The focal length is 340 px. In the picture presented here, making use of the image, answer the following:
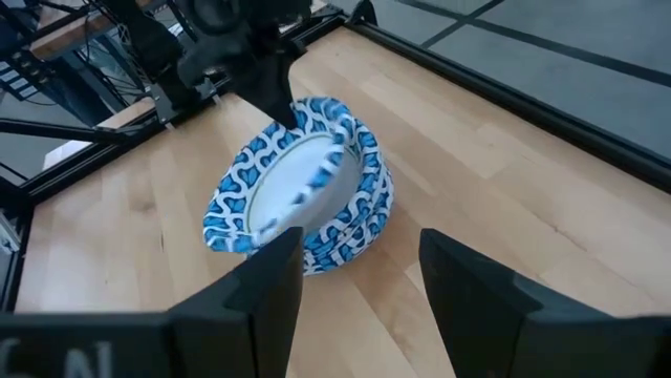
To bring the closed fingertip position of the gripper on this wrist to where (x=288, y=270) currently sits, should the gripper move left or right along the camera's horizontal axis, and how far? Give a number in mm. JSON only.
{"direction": "left", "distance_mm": 21}

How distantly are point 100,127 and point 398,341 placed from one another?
2.191ft

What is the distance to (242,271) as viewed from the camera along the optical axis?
7.2cm

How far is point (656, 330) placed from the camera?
0.128 ft

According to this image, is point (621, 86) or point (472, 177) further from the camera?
point (621, 86)

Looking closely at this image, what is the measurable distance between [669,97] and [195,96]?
2.259m

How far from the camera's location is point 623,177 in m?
0.348

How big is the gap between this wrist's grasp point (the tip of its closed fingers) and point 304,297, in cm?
28.0

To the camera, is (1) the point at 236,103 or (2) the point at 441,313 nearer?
(2) the point at 441,313

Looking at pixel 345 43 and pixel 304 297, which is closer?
pixel 304 297

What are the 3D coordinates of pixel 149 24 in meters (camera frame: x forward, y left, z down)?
(0.560, 0.308, -0.274)

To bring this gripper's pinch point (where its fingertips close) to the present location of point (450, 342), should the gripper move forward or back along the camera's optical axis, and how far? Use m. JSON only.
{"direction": "back", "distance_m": 0.022}

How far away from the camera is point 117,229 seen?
53.5cm

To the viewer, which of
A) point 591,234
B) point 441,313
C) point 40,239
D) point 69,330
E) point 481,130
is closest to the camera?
point 69,330

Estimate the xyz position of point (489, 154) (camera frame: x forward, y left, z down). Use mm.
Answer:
(417, -191, -43)

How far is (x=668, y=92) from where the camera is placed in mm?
1738

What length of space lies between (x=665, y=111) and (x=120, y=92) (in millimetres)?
2930

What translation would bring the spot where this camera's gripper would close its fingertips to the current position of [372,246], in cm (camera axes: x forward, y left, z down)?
(27.4, -3.3, 4.5)

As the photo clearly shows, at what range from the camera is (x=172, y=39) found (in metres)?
0.593

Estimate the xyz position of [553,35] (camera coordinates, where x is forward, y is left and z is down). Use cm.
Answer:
(229.8, -149.7, -105.5)

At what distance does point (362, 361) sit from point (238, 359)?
0.298 m

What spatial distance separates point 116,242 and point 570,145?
637mm

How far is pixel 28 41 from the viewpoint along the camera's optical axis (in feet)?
5.439

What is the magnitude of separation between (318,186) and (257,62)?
0.160m

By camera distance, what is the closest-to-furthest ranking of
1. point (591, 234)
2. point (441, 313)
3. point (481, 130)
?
point (441, 313)
point (591, 234)
point (481, 130)

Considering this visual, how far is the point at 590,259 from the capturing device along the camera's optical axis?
30.8 centimetres

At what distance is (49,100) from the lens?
6.079ft
